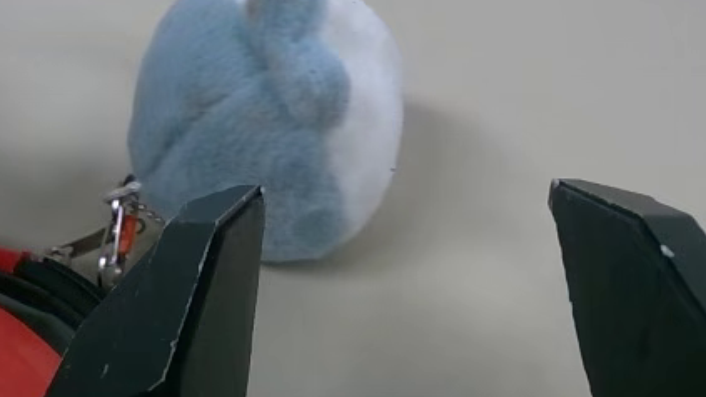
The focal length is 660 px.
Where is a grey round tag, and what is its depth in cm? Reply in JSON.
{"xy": [266, 112], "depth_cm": 14.1}
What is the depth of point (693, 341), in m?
0.065
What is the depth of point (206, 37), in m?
0.145
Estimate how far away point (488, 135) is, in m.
0.222
